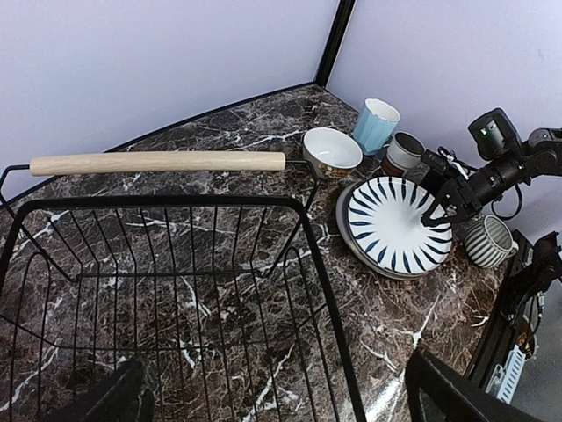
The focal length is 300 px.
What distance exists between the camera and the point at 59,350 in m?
0.288

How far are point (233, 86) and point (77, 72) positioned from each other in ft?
1.209

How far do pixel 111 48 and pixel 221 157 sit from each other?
1.122 ft

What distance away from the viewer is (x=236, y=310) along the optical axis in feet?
1.251

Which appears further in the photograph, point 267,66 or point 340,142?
point 267,66

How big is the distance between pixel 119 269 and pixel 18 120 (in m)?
0.302

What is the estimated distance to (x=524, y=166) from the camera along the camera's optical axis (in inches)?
13.66

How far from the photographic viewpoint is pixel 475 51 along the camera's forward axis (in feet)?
1.706

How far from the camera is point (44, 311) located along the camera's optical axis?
309 millimetres

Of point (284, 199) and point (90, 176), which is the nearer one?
point (284, 199)

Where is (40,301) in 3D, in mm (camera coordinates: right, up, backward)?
(-323, -123, -318)

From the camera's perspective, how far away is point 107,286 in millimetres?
360

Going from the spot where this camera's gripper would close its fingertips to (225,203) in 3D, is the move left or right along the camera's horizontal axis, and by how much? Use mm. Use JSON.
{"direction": "left", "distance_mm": 51}

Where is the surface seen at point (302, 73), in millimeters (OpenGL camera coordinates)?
(84, 404, -816)

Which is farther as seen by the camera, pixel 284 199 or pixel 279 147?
pixel 279 147

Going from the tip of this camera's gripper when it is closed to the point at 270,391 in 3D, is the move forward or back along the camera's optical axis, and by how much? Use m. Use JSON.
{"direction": "forward", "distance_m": 0.230}

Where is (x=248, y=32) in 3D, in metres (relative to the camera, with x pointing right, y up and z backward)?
(-0.056, 0.392, -0.576)

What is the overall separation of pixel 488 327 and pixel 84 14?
0.851 meters

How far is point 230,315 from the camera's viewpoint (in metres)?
0.376

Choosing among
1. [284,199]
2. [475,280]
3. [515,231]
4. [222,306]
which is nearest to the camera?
[284,199]

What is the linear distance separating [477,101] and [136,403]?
0.800 m

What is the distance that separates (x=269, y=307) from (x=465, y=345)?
1.117 feet

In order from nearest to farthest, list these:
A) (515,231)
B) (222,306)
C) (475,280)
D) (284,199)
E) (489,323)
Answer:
(284,199), (222,306), (489,323), (475,280), (515,231)

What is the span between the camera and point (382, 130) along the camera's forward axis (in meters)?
0.578

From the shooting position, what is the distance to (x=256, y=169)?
0.905ft

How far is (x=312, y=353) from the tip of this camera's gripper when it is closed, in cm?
30.4

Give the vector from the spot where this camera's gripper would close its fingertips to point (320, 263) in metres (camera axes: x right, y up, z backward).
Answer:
(0.041, 0.007, -0.181)
